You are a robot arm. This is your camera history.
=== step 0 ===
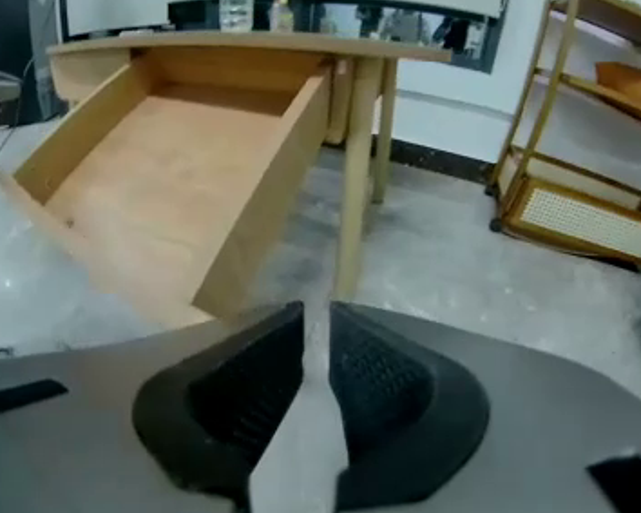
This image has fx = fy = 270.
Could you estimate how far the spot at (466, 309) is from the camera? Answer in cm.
55.9
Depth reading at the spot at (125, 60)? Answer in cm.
33.3
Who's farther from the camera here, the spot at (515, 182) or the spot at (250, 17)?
spot at (515, 182)
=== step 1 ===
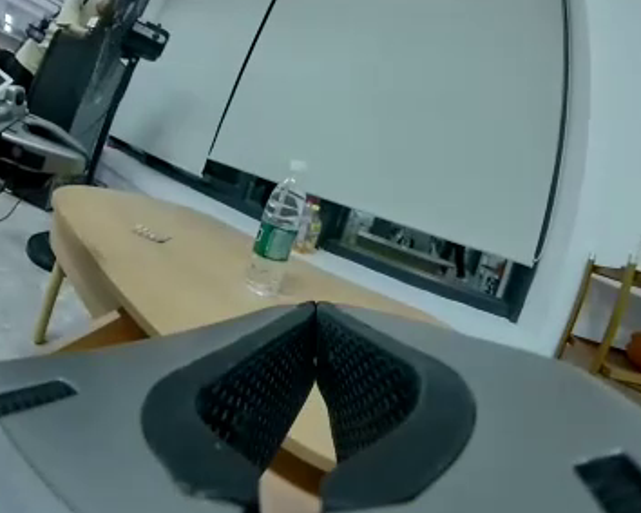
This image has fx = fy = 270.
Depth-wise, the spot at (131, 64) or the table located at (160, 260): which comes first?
table located at (160, 260)
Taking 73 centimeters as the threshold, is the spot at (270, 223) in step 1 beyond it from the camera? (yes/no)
No.
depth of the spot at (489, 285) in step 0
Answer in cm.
60.7
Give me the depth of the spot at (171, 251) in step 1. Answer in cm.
49.3
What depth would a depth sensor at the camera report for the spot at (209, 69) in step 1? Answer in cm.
154.9
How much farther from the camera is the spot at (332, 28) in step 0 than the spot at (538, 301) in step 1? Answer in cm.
16.2
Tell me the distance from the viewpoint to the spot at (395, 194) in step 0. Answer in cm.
86.8
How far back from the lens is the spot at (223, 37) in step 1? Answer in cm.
149.4
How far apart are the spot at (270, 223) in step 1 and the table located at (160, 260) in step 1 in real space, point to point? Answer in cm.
20.1
